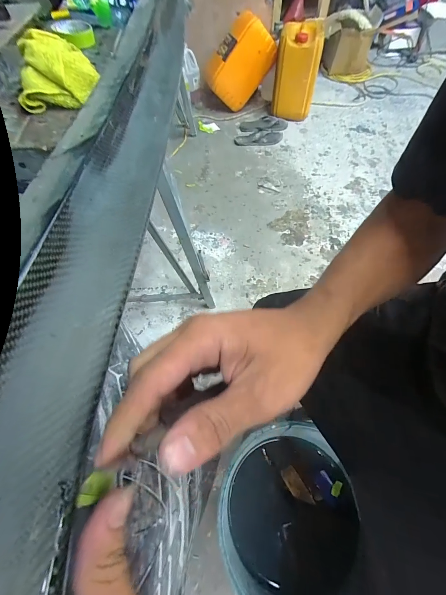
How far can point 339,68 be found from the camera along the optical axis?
200.4cm

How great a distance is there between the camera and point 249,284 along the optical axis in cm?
109.6

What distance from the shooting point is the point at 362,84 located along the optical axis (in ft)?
6.371

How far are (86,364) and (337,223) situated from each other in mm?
1299

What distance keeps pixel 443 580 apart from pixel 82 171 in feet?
1.840

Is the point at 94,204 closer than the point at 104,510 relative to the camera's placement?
No

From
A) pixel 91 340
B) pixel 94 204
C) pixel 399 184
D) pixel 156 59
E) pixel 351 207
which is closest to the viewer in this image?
pixel 91 340

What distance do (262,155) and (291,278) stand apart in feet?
2.767

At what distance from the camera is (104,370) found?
0.635ft

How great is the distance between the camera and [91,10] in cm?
59.1

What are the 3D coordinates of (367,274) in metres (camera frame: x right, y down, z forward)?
(0.117, -0.019, 0.221)

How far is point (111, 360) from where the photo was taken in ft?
0.657

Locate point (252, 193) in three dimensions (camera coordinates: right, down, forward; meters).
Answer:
(0.149, -0.529, 1.382)

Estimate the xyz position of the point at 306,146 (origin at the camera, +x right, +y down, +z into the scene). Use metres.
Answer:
(0.480, -0.869, 1.566)

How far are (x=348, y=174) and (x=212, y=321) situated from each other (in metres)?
1.576

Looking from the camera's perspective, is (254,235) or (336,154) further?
(336,154)

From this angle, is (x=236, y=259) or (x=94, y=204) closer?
(x=94, y=204)

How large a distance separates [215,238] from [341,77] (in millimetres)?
1770

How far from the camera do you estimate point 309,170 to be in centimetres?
145.4

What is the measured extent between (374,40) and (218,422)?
9.424 feet

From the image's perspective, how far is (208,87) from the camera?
1.821 m

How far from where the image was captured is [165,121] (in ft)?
1.112

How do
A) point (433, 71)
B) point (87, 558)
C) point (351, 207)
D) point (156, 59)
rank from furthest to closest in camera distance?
point (433, 71) > point (351, 207) > point (156, 59) > point (87, 558)
